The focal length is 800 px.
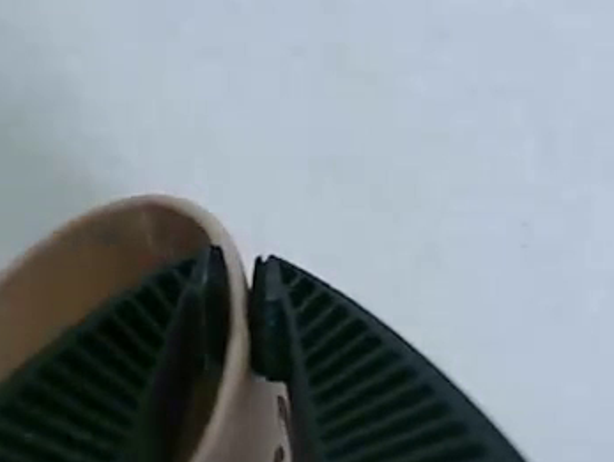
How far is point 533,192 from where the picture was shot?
235mm

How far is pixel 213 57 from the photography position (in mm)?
218

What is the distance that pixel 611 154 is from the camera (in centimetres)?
23.4

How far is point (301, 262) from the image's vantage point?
0.232 m

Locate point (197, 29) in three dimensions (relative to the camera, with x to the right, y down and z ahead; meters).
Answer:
(-0.030, -0.056, 0.216)

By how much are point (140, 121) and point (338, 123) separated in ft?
0.183

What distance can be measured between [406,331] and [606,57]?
0.319ft

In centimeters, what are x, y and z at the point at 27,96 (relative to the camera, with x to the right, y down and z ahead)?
(-7.8, -3.7, 21.6)

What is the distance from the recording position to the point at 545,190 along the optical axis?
0.771 feet

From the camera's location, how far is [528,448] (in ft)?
0.816

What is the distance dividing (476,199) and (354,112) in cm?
4.4

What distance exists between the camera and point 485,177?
23.3cm

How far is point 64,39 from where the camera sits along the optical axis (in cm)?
21.4

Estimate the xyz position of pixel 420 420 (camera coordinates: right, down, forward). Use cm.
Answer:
(1.3, 2.1, 9.2)

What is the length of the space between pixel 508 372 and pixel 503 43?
96mm

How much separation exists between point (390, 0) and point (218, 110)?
0.187 feet

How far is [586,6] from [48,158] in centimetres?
15.7

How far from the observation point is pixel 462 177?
0.760 feet
